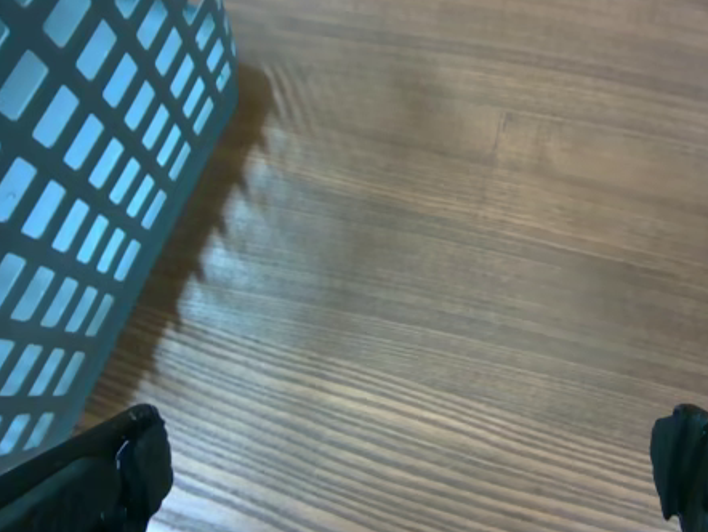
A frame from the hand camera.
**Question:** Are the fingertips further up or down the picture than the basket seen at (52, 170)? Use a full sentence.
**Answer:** The fingertips are further down in the picture.

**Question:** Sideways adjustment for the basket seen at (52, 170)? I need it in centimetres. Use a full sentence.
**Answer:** The TCP must translate sideways to align with the basket seen at (52, 170), by 16.4 cm left.

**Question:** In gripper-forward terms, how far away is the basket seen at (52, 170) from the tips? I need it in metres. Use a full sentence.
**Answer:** To be level with the basket seen at (52, 170), the gripper must still advance 0.151 m.

